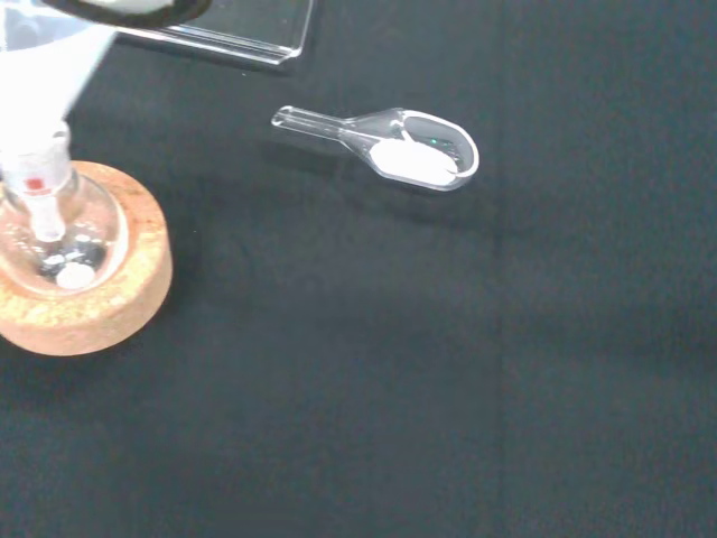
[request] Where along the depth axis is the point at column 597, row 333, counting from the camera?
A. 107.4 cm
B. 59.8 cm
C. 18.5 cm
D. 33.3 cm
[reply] D. 33.3 cm
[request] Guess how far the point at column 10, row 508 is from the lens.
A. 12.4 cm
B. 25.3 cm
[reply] B. 25.3 cm
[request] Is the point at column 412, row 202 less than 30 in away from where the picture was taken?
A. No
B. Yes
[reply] B. Yes
